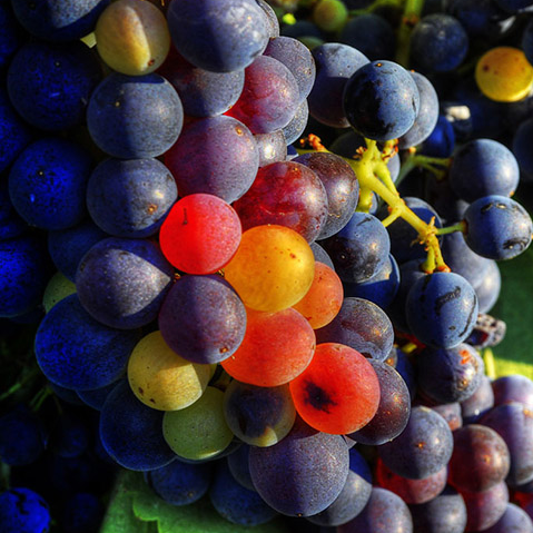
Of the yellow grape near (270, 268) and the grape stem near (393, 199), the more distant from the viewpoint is the grape stem.
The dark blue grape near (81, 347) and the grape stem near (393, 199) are 6 centimetres apart.
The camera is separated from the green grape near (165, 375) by 14 centimetres.
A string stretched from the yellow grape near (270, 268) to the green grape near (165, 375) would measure 2 centimetres.
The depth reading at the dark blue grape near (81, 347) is 15 centimetres.
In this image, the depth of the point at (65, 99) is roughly 14 centimetres.
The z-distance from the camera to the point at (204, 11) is 13 centimetres.
